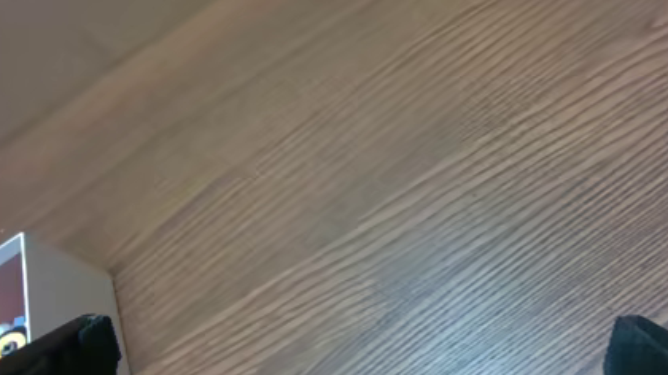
What is the distance between the camera and the spot at pixel column 462, row 282 (cm)? No need to be exact.
34 centimeters
Depth to the spot at pixel column 58, row 59, please. Give it in cm. No need to be exact.
58 centimeters
How much distance separates the camera from the spot at pixel column 97, row 85 (cm)? No need to be exact.
61 centimeters
Looking at this photo, what's the depth of the spot at pixel column 495, row 167 (cm)? No need to be exact.
36 centimeters
Camera-to-spot at pixel column 656, row 77 range (cm)? No need to be exact.
35 centimeters
